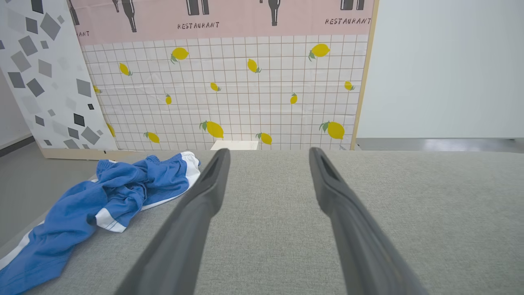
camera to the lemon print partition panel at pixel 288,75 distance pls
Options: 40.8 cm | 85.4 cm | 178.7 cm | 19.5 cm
85.4 cm

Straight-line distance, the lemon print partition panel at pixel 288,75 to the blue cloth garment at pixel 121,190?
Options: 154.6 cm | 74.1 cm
74.1 cm

